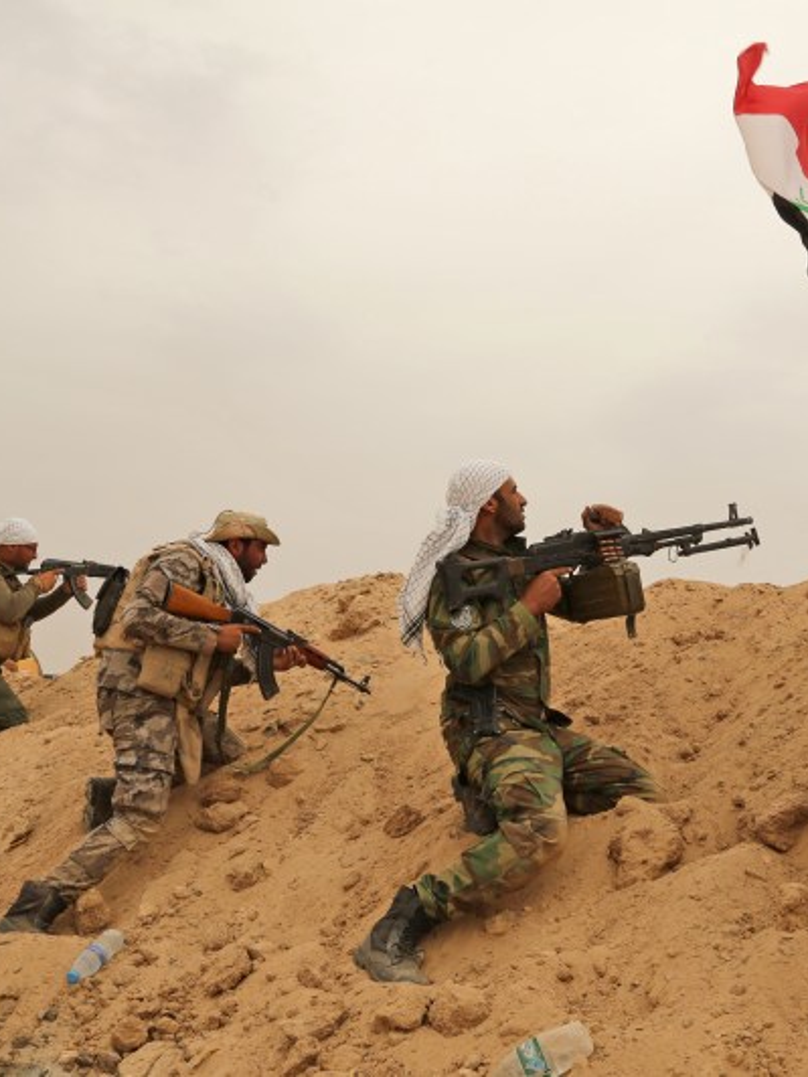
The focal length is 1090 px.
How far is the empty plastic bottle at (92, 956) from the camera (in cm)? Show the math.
Edge pixels: (66, 983), (122, 931)
True size ≈ 30.8 cm
Size in the image = sqrt((122 - 66)^2 + (983 - 931)^2) = 76 px
Depth = focal length * true size / size in the image = 1090 * 30.8 / 76 = 441.7 cm
